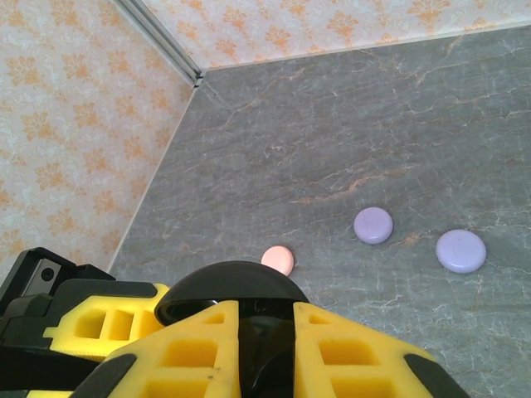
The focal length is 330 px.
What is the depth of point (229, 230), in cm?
55.3
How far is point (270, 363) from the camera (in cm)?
8.9
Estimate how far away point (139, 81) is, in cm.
76.0
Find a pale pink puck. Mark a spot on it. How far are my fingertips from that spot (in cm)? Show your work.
Where the fingertips would meet: pixel (270, 318), depth ≈ 9.3 cm
Pale pink puck: pixel (278, 259), depth ≈ 46.3 cm
Ahead = object depth - fingertip depth = 46.3 - 9.3 = 37.0 cm
Right of the fingertips ≈ 1.3 cm
Down from the fingertips ≈ 5.4 cm
Total distance = sqrt(ahead^2 + right^2 + down^2) = sqrt(37.0^2 + 1.3^2 + 5.4^2) = 37.4 cm
